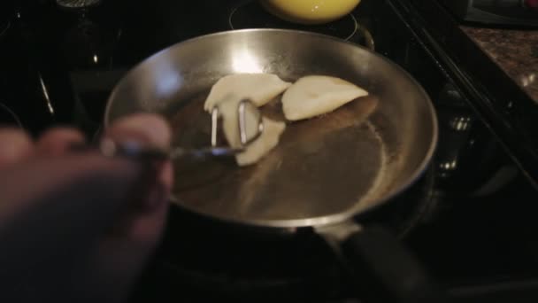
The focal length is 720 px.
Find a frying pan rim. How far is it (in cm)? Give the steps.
Location: (313, 220)
Edge pixels: (114, 89), (425, 169)
Span in the image = sqrt((425 - 114)^2 + (169 - 89)^2) = 321 px
Physical span ≈ 28.0 cm
Depth = focal length * physical span / span in the image = 720 * 28.0 / 321 = 62.8 cm
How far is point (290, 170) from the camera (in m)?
0.79
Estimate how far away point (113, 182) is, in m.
0.48
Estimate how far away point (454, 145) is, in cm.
81.4
